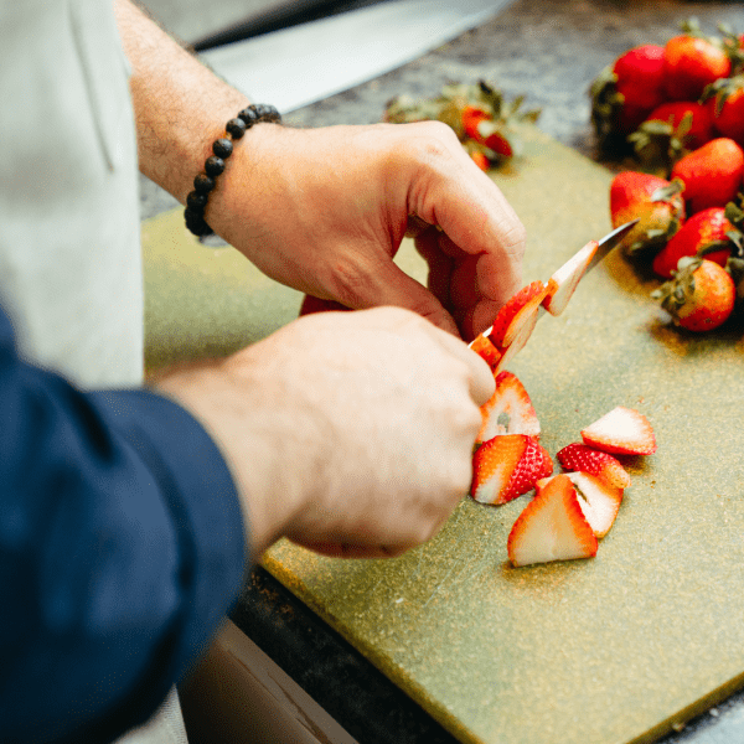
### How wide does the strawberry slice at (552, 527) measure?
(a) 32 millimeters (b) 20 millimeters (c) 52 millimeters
a

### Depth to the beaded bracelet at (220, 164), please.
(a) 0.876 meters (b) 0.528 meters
b

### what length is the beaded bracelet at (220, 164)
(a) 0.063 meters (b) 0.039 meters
a

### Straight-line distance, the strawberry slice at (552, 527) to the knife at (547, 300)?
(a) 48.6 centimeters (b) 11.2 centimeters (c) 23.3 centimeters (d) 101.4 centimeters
b

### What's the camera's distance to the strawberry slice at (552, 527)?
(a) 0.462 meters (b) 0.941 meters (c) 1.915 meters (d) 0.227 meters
a

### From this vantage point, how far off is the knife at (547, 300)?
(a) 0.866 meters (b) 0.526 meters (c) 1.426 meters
b

